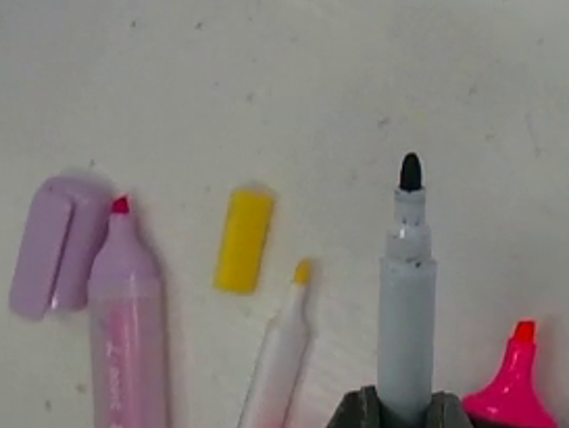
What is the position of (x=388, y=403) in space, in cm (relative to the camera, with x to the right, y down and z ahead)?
(1.7, 3.2, 13.5)

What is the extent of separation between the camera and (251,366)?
25.3 cm

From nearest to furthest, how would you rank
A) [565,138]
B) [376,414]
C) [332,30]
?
[376,414]
[565,138]
[332,30]

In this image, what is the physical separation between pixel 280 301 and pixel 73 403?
0.084 metres

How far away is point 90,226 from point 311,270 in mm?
72

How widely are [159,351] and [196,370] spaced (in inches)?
0.51

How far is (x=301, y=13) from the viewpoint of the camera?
0.250 meters

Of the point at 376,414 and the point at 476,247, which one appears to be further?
the point at 476,247

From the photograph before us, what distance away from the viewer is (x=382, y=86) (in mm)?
237

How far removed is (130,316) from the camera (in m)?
0.259

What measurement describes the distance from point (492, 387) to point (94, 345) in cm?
12.6

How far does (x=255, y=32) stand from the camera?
256mm

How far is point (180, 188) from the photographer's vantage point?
0.266 meters

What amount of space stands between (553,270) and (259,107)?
0.331ft

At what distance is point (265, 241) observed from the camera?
252 mm

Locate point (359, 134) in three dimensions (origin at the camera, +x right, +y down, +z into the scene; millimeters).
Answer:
(22, -23, 240)

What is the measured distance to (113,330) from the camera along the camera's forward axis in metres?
0.260

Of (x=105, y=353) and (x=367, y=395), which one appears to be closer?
(x=367, y=395)

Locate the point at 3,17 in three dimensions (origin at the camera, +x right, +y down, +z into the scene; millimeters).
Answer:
(-94, -66, 299)

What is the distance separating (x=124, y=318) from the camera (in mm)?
259

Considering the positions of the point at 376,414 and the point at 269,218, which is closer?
the point at 376,414

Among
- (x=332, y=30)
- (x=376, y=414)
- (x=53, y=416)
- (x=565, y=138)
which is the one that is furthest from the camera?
(x=53, y=416)

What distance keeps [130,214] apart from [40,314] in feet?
0.137
